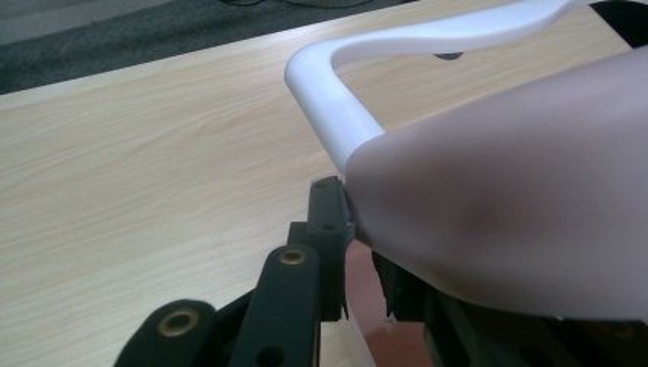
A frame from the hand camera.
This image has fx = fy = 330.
| camera range to the surface at (216, 168) (mm) | 330 |
| camera range to the surface at (139, 152) (mm) | 331 |
| camera range to the surface at (239, 168) (mm) | 332 |
| camera range to the surface at (615, 49) (mm) | 444 |
| camera range to the surface at (162, 14) (mm) | 1223 |
